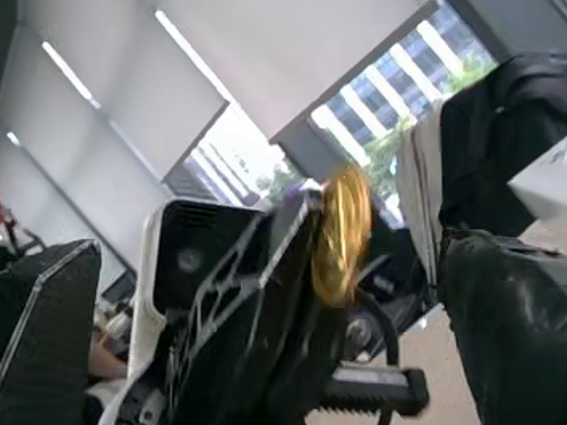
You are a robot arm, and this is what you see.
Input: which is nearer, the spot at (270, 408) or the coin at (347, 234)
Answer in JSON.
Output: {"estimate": "coin at (347, 234)"}
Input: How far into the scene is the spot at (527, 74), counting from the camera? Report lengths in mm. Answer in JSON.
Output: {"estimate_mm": 937}
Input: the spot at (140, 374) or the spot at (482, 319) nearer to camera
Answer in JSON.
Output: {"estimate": "spot at (482, 319)"}
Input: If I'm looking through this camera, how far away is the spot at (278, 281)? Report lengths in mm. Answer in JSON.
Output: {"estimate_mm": 100}
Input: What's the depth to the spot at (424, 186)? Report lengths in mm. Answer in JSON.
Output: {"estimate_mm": 990}
